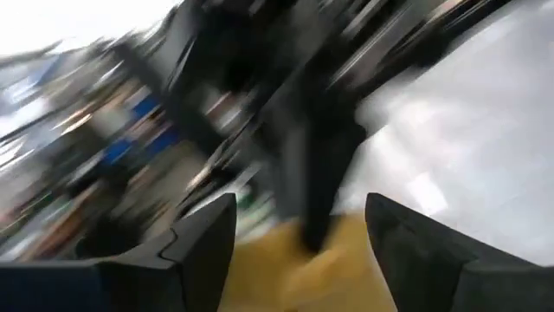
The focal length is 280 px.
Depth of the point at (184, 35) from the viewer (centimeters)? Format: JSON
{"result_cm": 14.3}
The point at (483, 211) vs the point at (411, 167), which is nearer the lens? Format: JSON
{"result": "point at (483, 211)"}
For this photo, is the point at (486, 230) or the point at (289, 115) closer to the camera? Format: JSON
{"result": "point at (289, 115)"}
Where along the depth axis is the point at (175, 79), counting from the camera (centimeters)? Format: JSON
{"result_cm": 15.7}
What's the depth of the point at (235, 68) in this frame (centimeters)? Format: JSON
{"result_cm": 15.9}
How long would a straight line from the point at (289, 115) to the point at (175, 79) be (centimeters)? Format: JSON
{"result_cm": 7.1}
